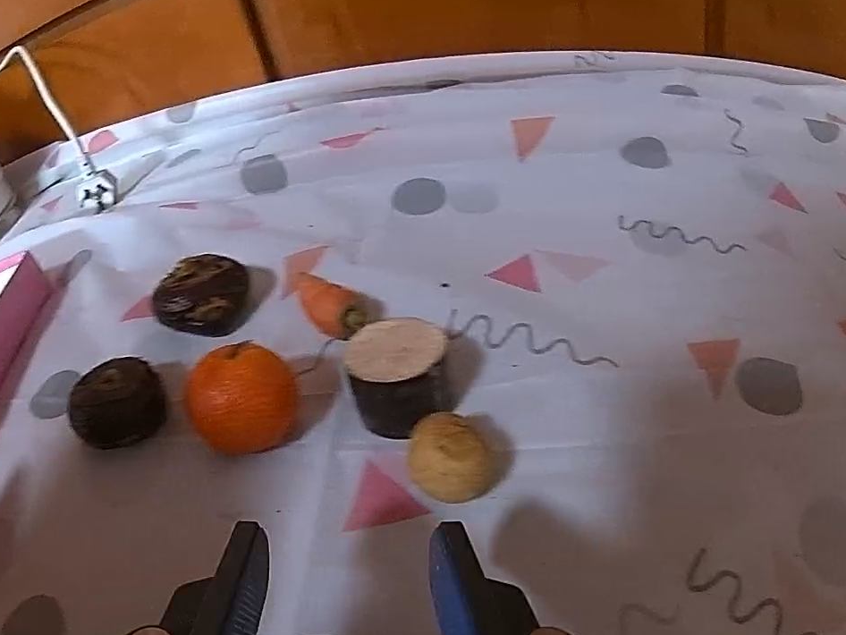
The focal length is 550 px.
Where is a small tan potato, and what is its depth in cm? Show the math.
Location: (451, 461)
Opposite edges: (416, 426), (482, 493)
Size in the image = √((482 - 416)² + (493 - 426)²) = 94 px
True size ≈ 2.8 cm
Distance from the camera = focal length × true size / size in the image = 550 × 2.8 / 94 = 16.4 cm
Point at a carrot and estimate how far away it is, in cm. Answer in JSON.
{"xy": [332, 308], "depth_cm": 21.9}
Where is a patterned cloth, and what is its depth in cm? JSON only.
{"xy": [764, 343], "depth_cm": 17.4}
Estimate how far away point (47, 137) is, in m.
0.486
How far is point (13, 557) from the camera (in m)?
0.180
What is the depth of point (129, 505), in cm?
18.8
